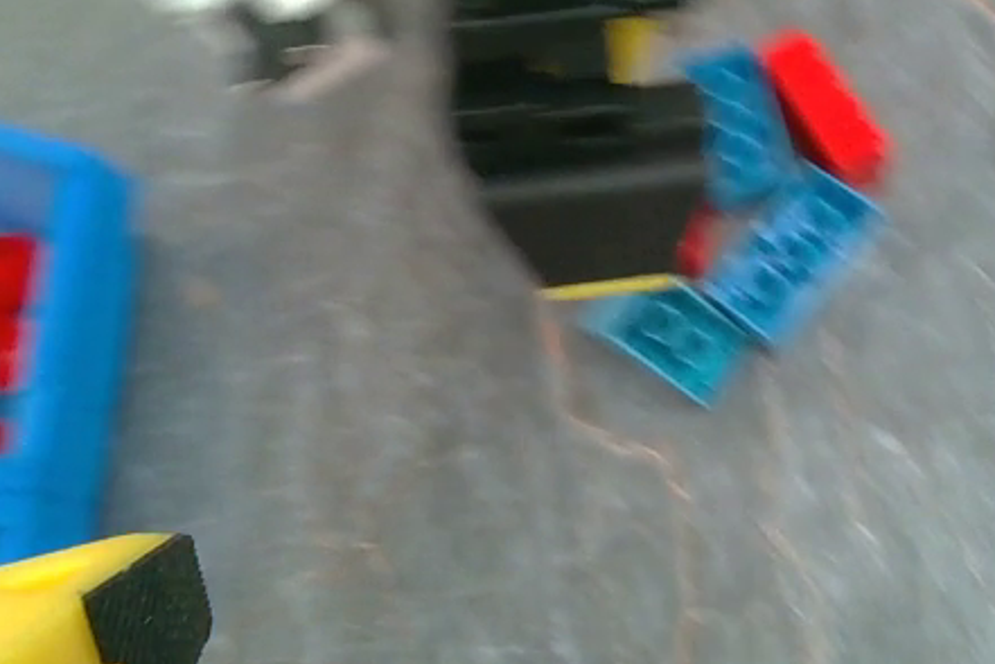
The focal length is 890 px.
Taking the top-left corner as the origin, which would have the maximum y pixel coordinate, the blue lego at column 775, row 278 or the red lego at column 840, row 134? Answer: the blue lego
Rotating the image by a half turn, which half holds the blue lego at column 775, row 278, right or left? Answer: left
If only the right half of the picture were kept, would the blue lego at column 775, row 278 be cropped out? Answer: no
